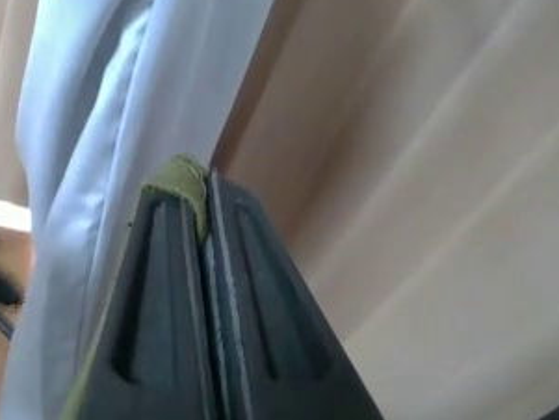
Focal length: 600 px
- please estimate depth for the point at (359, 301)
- about 78 centimetres
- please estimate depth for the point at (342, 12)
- about 62 centimetres
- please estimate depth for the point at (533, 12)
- about 56 centimetres
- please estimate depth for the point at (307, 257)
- about 79 centimetres
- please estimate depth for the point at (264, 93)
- about 70 centimetres
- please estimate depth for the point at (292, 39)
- about 65 centimetres
